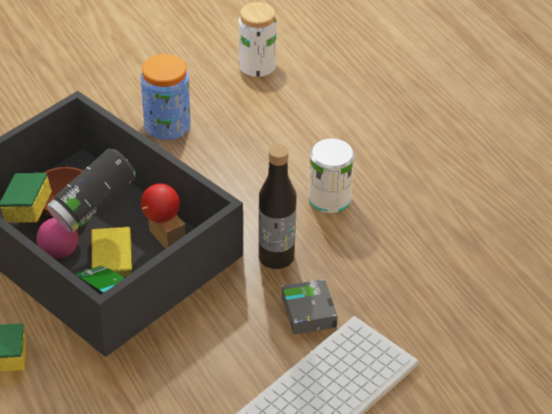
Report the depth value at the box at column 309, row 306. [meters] Looks like 2.08 m.
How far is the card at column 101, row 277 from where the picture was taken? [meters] Close to 2.10 m.
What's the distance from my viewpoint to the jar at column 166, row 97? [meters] Maybe 2.33 m.
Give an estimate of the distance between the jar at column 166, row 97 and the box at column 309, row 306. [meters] Roughly 0.49 m.
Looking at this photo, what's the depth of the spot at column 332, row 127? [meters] It's about 2.44 m away.
